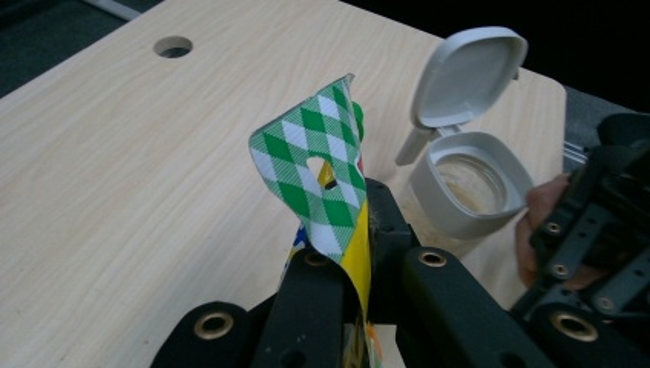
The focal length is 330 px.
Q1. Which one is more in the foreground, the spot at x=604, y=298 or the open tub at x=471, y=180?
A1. spot at x=604, y=298

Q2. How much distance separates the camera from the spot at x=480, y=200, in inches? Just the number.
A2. 10.9

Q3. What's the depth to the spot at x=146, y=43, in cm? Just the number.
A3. 44.2

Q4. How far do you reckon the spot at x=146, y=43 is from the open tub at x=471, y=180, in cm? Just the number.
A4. 43.8

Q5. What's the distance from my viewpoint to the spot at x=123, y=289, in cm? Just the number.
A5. 26.9

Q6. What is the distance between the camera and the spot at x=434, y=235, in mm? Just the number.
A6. 268

